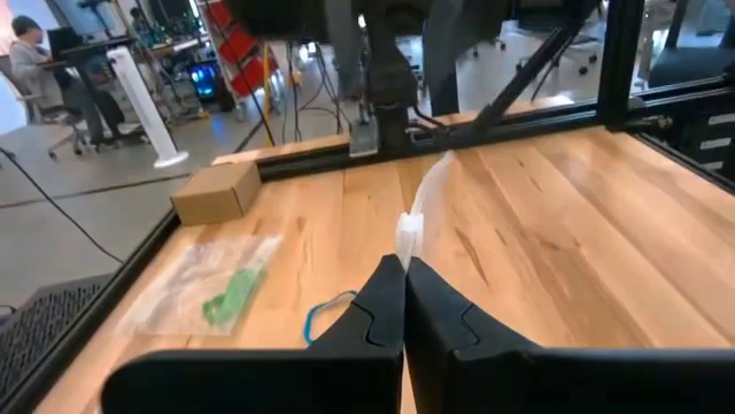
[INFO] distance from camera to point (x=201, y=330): 37.8 centimeters.
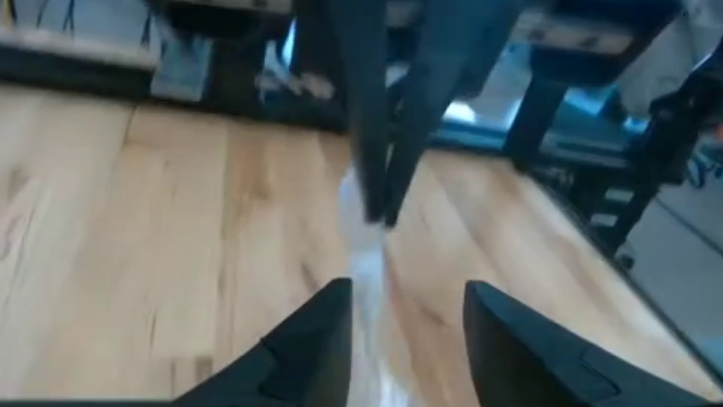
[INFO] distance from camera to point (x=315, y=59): 17.9 centimeters.
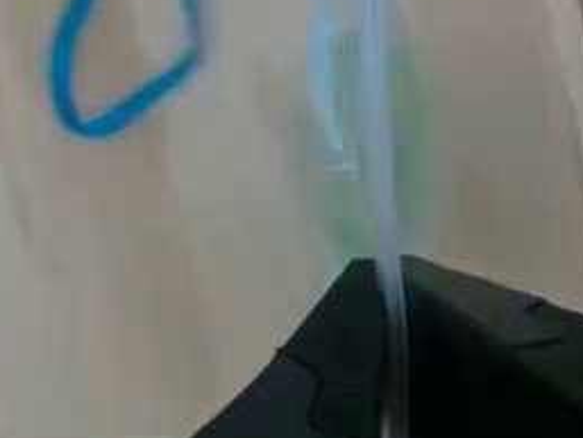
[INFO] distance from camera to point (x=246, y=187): 24.2 centimeters.
